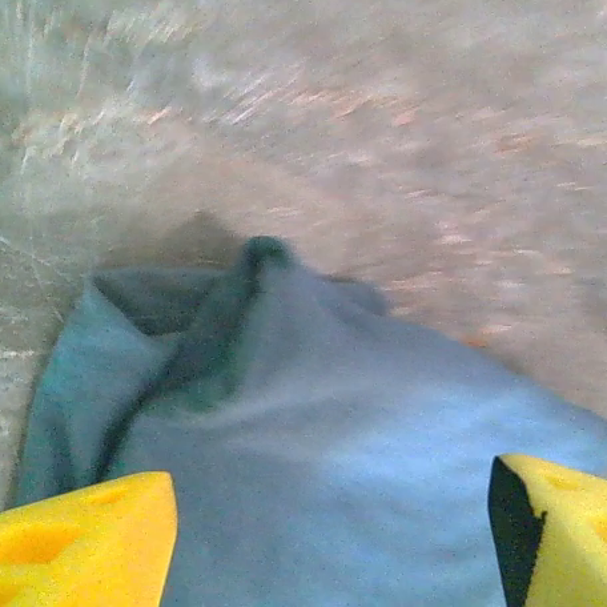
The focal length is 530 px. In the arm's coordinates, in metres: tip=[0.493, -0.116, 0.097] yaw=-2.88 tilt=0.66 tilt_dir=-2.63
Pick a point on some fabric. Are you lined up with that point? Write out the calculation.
Fabric: pixel (328, 434)
Going straight down, the gripper lands at: (182, 354)
Gap right in the picture ≈ 0.043 m
Gap up in the picture ≈ -0.038 m
Picture right, in the arm's axes = (cos(yaw), sin(yaw)) = (cos(-2.88), sin(-2.88)) = (-0.966, -0.259)
Picture up, in the arm's axes = (-sin(yaw), cos(yaw)) = (0.259, -0.966)
Move = gap right · picture right + gap up · picture up = 0.043 · (-0.966, -0.259) + (-0.038) · (0.259, -0.966) = (-0.051, 0.026) m
New position = tip + move = (0.493, -0.116) + (-0.051, 0.026) = (0.442, -0.090) m
Length of the move = √((-0.051)² + 0.026²) = 0.057 m
Lined up (within 0.02 m)? 0.057 ≥ 0.02, so no
